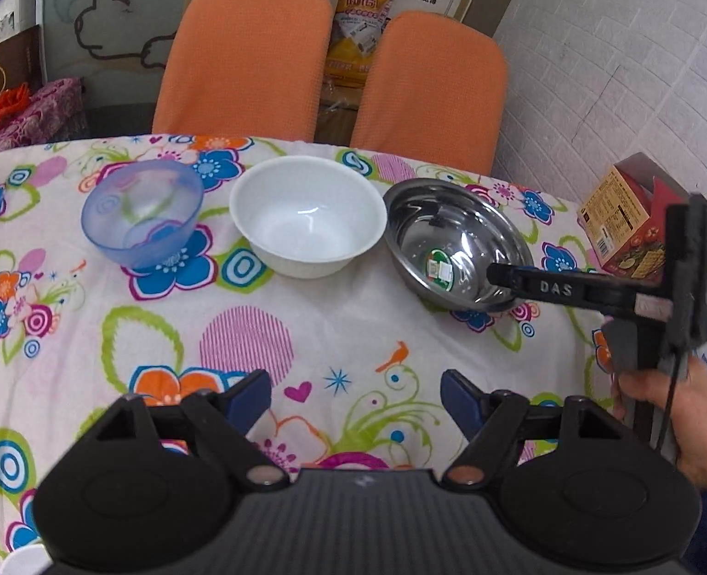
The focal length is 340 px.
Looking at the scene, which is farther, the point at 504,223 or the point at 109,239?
the point at 504,223

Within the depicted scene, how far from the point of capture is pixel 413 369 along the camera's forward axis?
9.94 inches

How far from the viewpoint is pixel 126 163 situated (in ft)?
0.993

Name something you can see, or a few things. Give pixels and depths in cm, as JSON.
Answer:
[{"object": "white bowl", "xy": [306, 216], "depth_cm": 30.9}, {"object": "translucent blue bowl", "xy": [141, 214], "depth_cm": 27.1}, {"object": "steel bowl", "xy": [453, 244], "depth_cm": 31.9}]

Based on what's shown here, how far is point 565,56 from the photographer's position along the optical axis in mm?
681

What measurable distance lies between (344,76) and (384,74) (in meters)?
0.376

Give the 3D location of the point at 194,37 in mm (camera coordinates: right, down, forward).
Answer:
(-371, -569, 567)

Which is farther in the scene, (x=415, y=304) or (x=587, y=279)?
(x=415, y=304)

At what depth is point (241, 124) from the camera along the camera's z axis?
0.719m

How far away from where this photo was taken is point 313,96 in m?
0.685

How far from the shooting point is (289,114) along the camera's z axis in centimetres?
70.3

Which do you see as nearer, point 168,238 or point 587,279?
point 587,279

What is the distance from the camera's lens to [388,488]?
56 mm

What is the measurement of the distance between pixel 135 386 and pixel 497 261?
0.320 metres

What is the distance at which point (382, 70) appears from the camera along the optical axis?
0.696 meters

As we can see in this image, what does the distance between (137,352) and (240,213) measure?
128mm

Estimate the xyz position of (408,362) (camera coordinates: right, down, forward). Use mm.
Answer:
(42, 57, 255)

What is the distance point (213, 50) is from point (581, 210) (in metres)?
0.825
